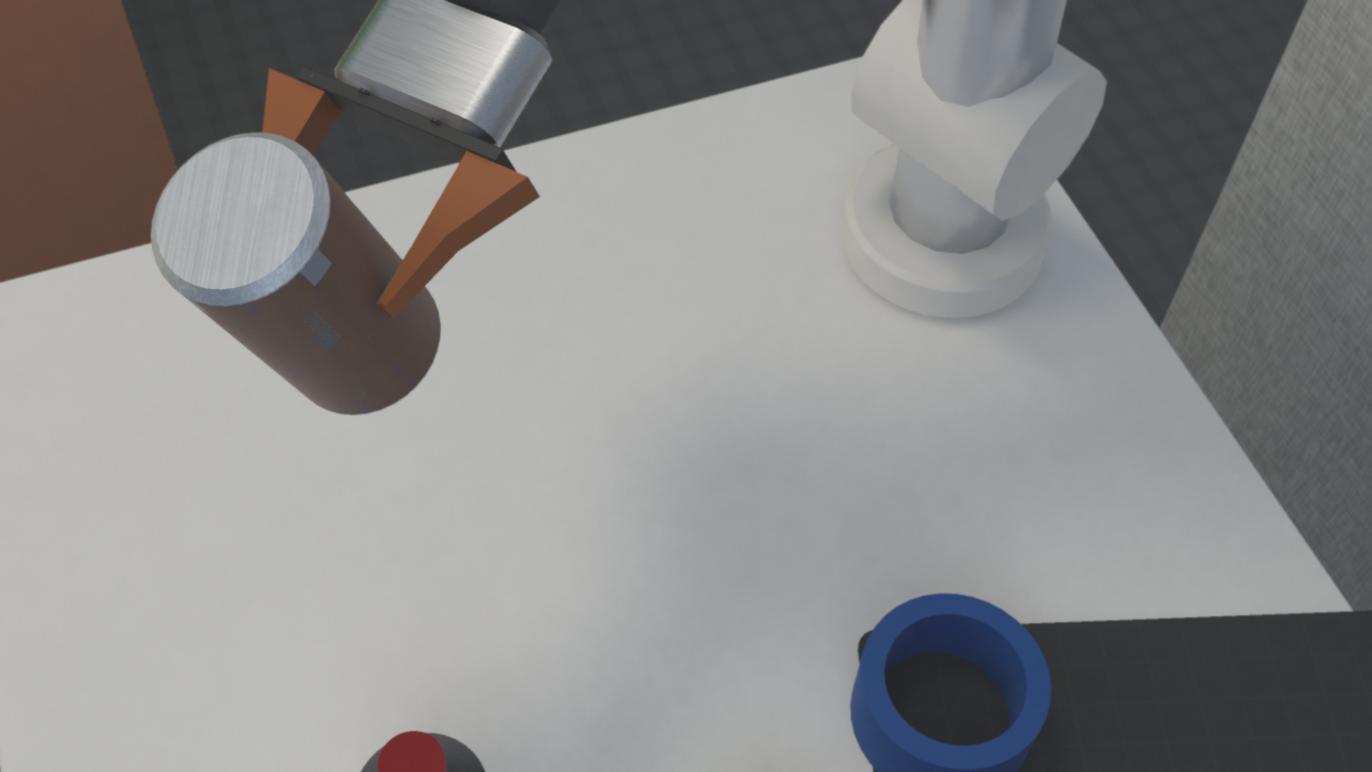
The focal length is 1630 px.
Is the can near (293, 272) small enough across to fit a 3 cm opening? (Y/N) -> N
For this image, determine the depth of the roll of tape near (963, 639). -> ~90.8 cm
